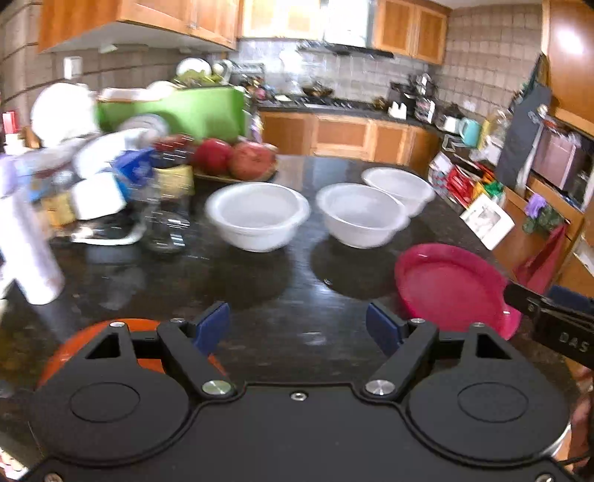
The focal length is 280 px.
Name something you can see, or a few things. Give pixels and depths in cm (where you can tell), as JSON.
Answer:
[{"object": "orange plate", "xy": [71, 348]}, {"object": "green cutting board", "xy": [175, 113], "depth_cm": 58.8}, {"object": "white bottle", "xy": [28, 241]}]

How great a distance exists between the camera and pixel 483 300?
0.317m

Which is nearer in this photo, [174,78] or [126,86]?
[126,86]

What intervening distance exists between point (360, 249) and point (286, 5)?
2767 mm

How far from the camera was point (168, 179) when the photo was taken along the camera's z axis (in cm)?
38.4

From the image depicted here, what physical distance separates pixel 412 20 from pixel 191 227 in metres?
3.111

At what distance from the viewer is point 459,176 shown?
1978 millimetres

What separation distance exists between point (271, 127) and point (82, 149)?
7.710 feet

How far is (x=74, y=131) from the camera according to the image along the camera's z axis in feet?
1.107

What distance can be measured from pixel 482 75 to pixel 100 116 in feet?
9.057

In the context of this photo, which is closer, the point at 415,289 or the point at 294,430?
the point at 294,430

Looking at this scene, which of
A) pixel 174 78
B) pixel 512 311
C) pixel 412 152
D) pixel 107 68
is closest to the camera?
pixel 512 311

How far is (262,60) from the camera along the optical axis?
2533 millimetres

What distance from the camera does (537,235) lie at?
1.121 meters

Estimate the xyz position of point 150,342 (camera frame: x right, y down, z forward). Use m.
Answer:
(-0.052, 0.035, 0.083)

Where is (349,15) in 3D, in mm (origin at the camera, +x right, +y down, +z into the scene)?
(497, -2260, 2037)

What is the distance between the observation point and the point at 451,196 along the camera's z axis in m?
2.100

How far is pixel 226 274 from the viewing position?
0.336 m
